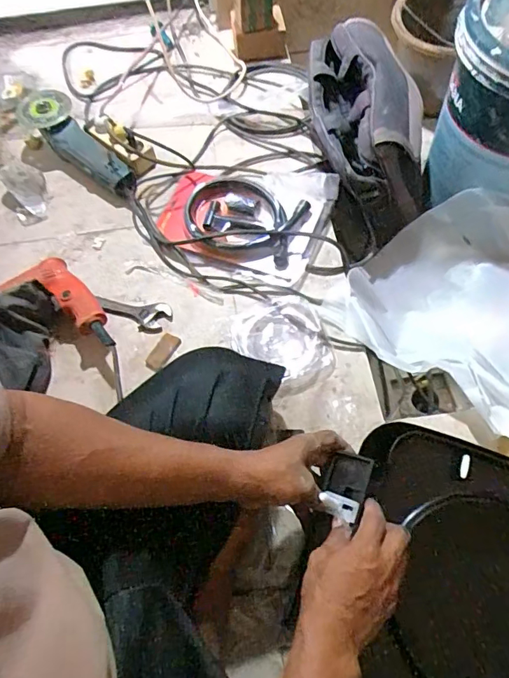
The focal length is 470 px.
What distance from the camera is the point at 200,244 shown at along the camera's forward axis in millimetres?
818

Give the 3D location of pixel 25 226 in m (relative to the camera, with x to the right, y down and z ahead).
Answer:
(-0.441, -0.216, 0.909)

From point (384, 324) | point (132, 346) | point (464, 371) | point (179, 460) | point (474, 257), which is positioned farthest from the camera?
point (474, 257)

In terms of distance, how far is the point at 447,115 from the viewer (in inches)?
33.30

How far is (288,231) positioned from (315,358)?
0.225 meters

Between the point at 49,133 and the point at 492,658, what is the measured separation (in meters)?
1.093

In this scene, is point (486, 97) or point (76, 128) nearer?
point (486, 97)

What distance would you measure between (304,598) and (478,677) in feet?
0.782

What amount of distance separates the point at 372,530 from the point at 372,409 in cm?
23.3

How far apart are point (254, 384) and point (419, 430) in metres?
0.214

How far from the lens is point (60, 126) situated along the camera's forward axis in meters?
0.920

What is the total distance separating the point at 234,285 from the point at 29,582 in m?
0.545

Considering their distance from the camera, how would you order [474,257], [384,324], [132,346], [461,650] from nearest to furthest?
1. [461,650]
2. [132,346]
3. [384,324]
4. [474,257]

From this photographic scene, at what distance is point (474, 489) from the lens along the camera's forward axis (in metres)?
0.565

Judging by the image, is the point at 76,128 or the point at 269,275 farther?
the point at 76,128

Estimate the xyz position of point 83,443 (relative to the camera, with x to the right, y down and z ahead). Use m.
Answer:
(-0.160, 0.097, 0.439)

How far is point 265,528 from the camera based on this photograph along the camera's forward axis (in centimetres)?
63.4

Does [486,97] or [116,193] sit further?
[116,193]

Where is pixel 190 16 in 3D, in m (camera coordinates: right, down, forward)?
(-0.155, -0.781, 1.143)

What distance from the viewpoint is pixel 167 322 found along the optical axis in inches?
30.55

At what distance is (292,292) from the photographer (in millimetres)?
783

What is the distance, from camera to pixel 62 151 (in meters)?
0.930

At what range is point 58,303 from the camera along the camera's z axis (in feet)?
2.437
